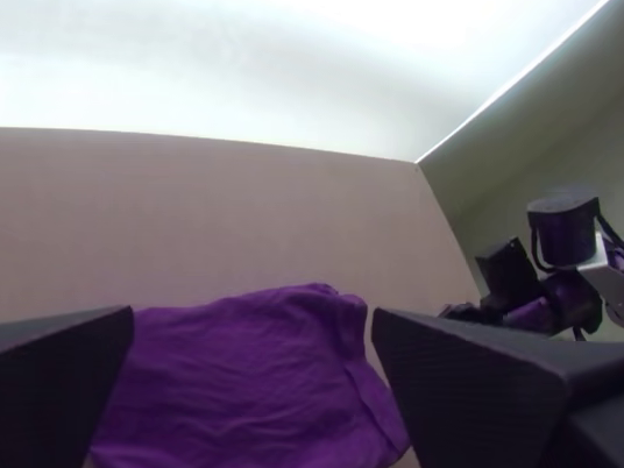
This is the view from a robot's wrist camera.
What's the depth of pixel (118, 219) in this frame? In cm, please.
37.4 cm
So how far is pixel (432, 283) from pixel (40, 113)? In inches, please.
27.1 in
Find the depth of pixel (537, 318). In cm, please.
30.8 cm
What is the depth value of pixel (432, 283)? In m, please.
0.686 m
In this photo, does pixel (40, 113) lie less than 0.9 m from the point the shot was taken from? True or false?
true
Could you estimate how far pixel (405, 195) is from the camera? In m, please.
0.779 m
